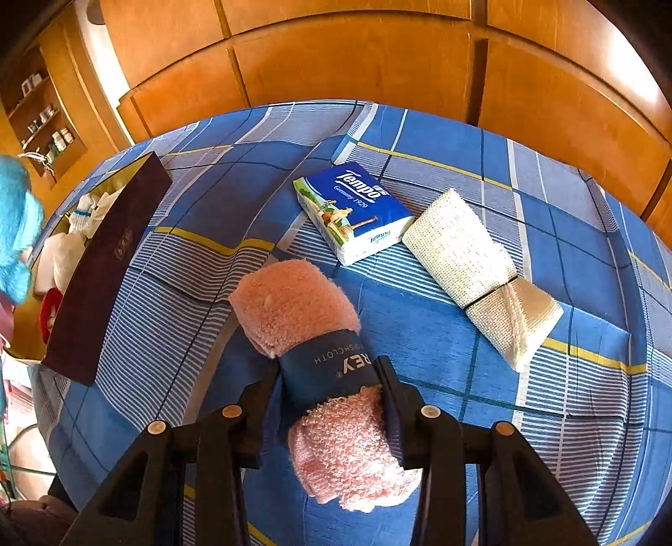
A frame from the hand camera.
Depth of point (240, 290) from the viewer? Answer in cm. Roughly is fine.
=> roughly 12 centimeters
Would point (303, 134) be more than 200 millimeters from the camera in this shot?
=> yep
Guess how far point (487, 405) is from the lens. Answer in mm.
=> roughly 111 millimeters
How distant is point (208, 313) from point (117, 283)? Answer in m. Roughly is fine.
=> roughly 0.12 meters
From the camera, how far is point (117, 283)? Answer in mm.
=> roughly 179 millimeters
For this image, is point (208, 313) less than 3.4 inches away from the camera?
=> nope
